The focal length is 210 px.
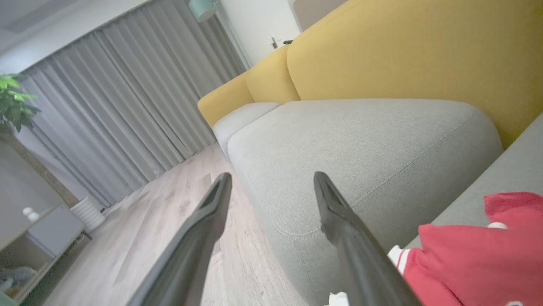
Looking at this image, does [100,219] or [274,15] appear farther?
[100,219]

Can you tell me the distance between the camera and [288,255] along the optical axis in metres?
0.407

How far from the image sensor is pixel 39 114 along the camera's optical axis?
252.1 cm

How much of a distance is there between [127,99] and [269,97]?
2.193 metres

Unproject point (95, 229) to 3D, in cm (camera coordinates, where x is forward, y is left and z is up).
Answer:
(232.8, 203.7, -78.4)

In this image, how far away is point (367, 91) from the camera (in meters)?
0.800

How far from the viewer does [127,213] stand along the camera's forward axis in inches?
90.56

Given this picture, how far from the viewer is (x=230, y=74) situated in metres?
3.155

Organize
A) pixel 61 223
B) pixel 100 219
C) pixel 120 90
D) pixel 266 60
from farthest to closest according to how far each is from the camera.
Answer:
pixel 120 90, pixel 100 219, pixel 61 223, pixel 266 60

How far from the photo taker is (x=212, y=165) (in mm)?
2244

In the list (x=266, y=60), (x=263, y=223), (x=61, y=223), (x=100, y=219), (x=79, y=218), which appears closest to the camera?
(x=263, y=223)

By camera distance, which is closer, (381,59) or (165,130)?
(381,59)

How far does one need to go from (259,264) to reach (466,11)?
941 mm

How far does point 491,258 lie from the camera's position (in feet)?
0.485

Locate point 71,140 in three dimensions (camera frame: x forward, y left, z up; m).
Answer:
(2.701, 2.712, 0.298)

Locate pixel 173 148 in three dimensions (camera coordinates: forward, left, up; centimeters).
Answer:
(312.9, 147.9, 19.9)

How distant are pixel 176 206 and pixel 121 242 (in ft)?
1.678

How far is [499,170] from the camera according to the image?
27.6 cm

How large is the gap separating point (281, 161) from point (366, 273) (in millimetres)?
548

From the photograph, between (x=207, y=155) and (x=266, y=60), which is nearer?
(x=266, y=60)

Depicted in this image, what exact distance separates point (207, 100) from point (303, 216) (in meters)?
2.402

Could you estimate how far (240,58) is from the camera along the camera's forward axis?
313.4 cm

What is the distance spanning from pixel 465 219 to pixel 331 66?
840mm
